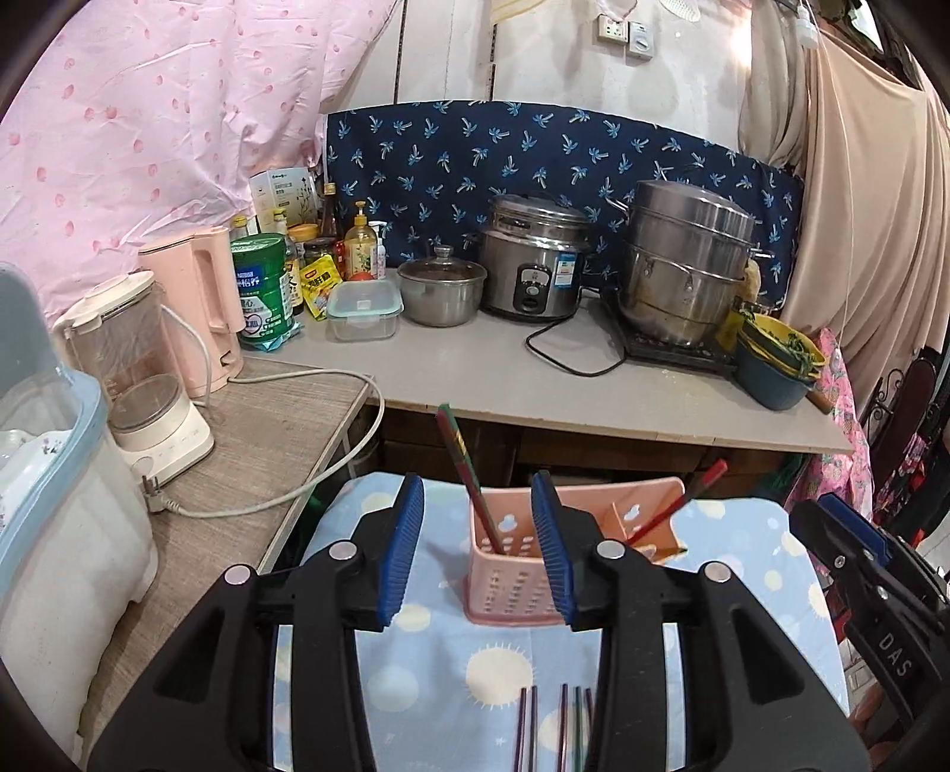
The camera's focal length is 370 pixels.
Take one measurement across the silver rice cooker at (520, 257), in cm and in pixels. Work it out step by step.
True size ~ 22.1 cm
Opposite edges: (481, 253), (583, 264)
Size in the image = sqrt((583 - 481)**2 + (264 - 253)**2) = 103 px
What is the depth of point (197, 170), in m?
0.428
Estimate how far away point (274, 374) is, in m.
0.513
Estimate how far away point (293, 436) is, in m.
0.409
